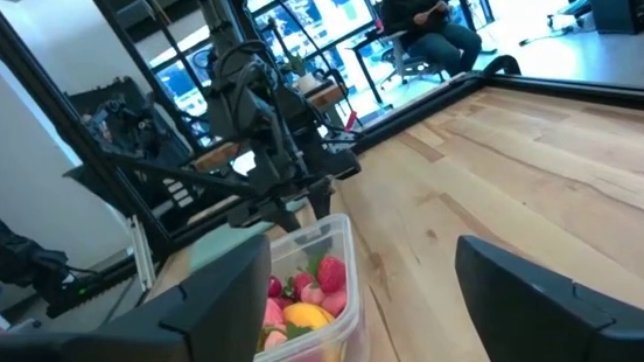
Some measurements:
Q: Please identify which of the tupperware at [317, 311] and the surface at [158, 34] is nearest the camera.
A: tupperware at [317, 311]
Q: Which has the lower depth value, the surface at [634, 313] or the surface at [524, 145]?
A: surface at [634, 313]
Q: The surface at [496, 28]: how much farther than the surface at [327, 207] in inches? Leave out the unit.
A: 140.8
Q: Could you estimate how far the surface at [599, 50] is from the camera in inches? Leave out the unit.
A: 113.8
